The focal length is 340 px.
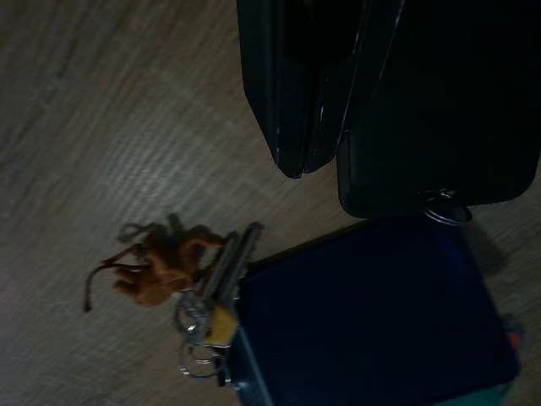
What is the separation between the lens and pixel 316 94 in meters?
0.067

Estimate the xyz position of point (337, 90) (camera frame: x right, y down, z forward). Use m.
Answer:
(0.013, -0.023, 0.066)

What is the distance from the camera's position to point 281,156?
0.087m

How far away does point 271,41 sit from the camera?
6.2 cm

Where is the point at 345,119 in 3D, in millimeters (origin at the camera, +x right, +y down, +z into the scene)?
(16, -19, 72)

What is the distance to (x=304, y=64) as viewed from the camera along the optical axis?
63 mm

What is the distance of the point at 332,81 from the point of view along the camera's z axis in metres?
0.065

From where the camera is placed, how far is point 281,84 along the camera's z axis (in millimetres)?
66

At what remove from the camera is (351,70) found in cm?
6.4

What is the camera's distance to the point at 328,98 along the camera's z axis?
0.222 ft

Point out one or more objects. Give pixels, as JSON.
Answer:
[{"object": "small brown charm", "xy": [161, 263]}, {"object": "blue wallet", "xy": [372, 320]}]
